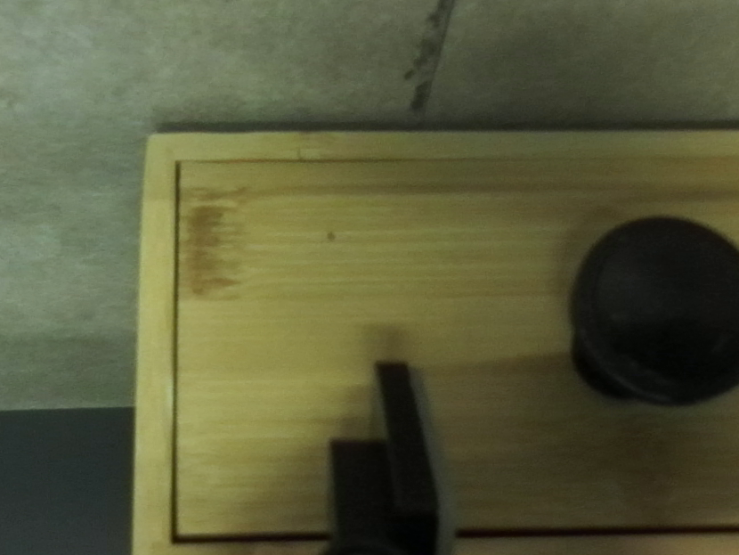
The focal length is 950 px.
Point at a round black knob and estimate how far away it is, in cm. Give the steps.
Position in the image: (669, 309)
Edge pixels: (669, 217), (669, 405)
Size in the image = 405 - 217 = 188 px
Real size ~ 3.1 cm
Depth = focal length * real size / size in the image = 950 * 3.1 / 188 = 15.7 cm
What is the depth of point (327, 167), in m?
0.17
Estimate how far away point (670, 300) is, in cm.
15.7
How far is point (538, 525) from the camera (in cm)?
15.6
